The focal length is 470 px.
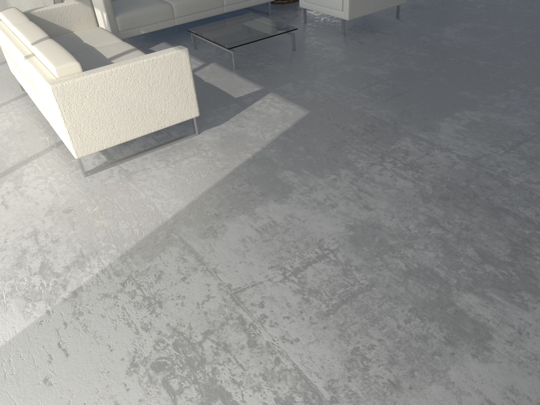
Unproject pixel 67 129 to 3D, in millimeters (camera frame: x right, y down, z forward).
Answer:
(-1102, -397, 2542)

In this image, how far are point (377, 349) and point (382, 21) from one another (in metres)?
4.00

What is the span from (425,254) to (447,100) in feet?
5.29

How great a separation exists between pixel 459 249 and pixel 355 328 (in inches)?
25.9

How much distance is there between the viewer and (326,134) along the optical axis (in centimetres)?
299

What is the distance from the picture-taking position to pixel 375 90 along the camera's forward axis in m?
3.47

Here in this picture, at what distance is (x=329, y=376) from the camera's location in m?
1.62

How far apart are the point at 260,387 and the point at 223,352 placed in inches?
8.0

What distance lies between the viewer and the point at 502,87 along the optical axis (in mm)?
3365

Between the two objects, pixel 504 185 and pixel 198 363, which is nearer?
pixel 198 363

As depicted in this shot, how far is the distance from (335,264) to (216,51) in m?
3.04

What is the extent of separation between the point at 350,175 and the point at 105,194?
54.2 inches

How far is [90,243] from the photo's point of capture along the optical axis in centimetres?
228

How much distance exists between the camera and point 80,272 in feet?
6.98

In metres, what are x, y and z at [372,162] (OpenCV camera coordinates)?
(0.59, -0.23, 2.69)

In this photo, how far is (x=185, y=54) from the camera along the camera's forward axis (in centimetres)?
274

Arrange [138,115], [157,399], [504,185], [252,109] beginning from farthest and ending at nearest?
[252,109], [138,115], [504,185], [157,399]

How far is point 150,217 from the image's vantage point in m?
2.42

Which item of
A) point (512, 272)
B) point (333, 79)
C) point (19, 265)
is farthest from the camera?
point (333, 79)

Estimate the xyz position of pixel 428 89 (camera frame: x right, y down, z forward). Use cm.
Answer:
(116, -82, 342)

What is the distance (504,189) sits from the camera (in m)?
2.40

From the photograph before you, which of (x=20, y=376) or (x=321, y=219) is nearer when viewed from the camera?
(x=20, y=376)

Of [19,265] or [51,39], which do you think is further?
[51,39]
